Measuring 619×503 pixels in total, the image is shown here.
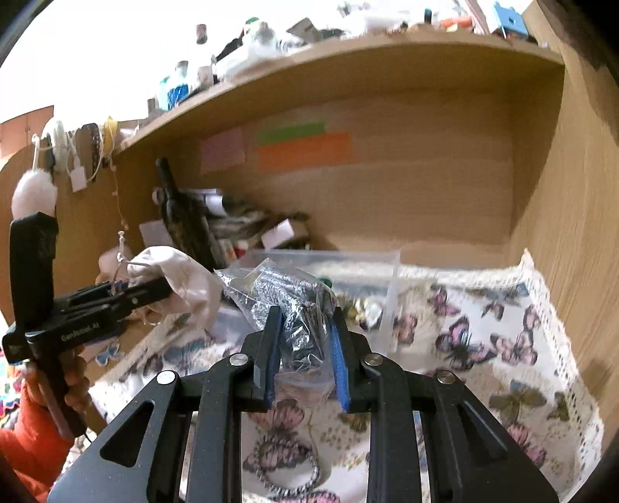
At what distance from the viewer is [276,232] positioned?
0.461 meters

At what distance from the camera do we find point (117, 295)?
0.144 meters

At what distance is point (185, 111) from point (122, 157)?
0.888 feet

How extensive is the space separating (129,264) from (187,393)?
0.551ft

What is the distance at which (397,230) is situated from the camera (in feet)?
1.437

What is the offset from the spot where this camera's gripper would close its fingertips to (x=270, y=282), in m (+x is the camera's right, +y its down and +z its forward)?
(-0.020, -0.022, 0.006)

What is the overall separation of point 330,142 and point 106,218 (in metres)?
0.498

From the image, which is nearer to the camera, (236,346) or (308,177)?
(236,346)

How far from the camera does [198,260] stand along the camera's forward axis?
1.420 ft

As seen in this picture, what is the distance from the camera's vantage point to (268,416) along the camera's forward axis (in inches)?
7.99

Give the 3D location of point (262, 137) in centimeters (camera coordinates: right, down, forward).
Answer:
(-8.7, -25.4, 45.8)

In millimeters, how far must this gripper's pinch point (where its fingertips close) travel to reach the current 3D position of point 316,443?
140

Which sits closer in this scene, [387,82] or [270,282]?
[270,282]

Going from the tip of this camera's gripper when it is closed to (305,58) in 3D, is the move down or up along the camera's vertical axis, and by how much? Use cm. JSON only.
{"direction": "up", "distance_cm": 23.7}

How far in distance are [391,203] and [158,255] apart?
0.391 metres

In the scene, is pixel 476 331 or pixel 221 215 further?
pixel 221 215

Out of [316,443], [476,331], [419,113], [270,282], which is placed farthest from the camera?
[419,113]

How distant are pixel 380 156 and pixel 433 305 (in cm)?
27.1

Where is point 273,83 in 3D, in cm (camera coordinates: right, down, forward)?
(-3.8, -21.7, 24.1)

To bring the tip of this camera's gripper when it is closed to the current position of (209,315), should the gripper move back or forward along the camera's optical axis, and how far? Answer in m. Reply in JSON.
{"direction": "forward", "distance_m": 0.059}

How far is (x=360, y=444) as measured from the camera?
0.523 feet

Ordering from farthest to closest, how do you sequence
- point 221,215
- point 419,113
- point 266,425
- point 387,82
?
1. point 221,215
2. point 419,113
3. point 387,82
4. point 266,425

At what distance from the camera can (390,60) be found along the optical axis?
0.185m

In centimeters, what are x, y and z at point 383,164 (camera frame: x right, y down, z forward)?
(14.6, -16.8, 39.5)

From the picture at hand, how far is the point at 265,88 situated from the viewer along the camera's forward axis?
9.82 inches

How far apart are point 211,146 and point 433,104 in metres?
0.497

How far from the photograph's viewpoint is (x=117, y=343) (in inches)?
13.07
